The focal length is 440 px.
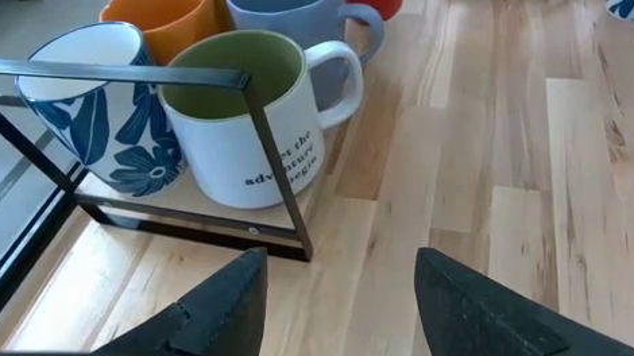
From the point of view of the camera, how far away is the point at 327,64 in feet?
1.024

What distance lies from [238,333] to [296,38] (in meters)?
0.273

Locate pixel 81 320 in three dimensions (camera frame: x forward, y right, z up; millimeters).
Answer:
(324, -180, -109)

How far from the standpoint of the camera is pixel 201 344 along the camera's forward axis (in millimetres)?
60

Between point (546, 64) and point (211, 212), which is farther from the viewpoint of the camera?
point (546, 64)

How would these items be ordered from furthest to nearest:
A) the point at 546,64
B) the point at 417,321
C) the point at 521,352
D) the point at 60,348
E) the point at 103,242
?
the point at 546,64 → the point at 103,242 → the point at 60,348 → the point at 417,321 → the point at 521,352

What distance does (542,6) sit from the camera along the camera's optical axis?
0.508 m

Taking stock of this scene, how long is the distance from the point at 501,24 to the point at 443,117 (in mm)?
168

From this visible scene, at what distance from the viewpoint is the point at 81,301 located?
33.4 cm

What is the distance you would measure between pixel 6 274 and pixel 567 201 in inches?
17.59

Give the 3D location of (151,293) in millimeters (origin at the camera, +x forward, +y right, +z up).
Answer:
(331, -128, -89)

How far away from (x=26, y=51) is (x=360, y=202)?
9.100ft

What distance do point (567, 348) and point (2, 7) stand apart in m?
3.763

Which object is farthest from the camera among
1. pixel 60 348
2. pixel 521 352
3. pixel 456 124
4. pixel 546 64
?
pixel 546 64

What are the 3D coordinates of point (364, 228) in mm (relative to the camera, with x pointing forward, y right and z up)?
(344, 38, -40)

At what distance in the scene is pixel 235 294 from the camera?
0.077 m

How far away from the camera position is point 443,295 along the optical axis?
3.50 inches

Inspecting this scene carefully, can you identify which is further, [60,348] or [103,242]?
[103,242]

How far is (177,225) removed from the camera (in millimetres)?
370

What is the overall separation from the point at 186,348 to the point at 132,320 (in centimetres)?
29.7

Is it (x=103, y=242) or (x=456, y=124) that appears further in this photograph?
(x=456, y=124)

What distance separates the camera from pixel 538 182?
350mm

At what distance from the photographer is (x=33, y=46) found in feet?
8.122
